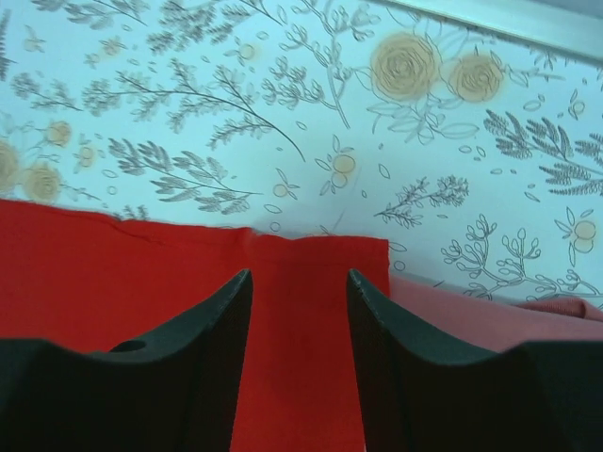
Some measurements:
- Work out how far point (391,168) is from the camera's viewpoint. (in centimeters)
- 21.9 cm
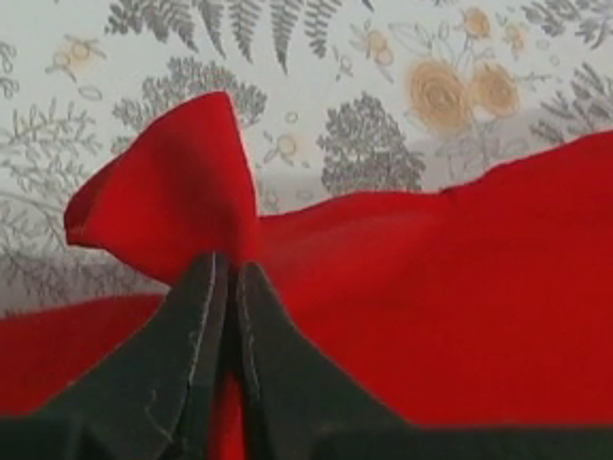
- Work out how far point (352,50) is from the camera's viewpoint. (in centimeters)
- 39.1 cm
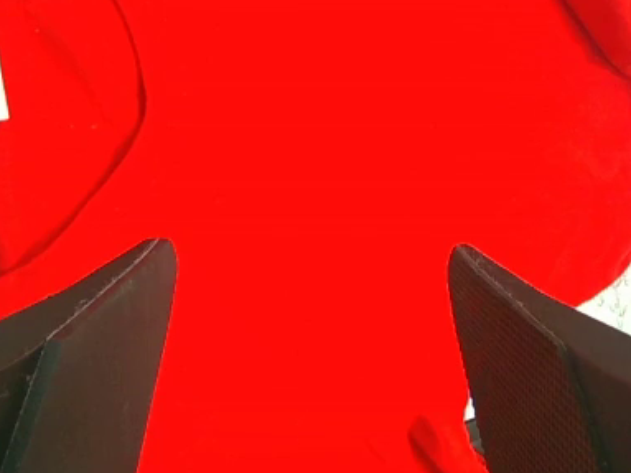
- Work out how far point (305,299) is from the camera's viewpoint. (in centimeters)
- 32.9 cm
